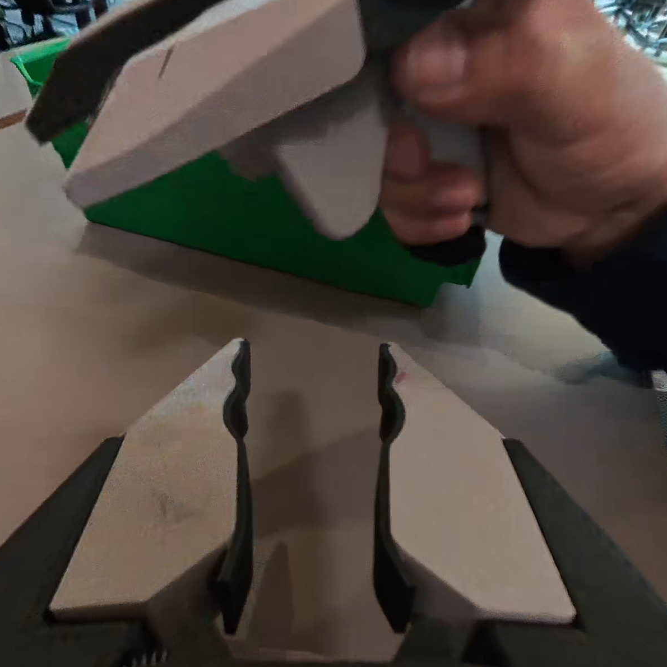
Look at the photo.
- How far into the scene is the point at x=559, y=18, counting from the camera? Use m. Roughly is fine. Return JSON.
- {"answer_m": 0.12}
- Do you think the point at x=217, y=431 or the point at x=22, y=4 is closer to the camera? Return JSON.
- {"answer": "point at x=217, y=431"}
- Is the point at x=130, y=130 in front of the point at x=273, y=651, as seen from the camera? Return JSON.
- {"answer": true}
- Checking: how far is the point at x=273, y=651 from the point at x=657, y=242? Use m. Roughly is fine. Return JSON.
- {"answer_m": 0.21}
- Looking at this photo, is the point at x=542, y=80 or the point at x=657, y=242 farther from where the picture was taken? Return JSON.
- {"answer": "point at x=657, y=242"}
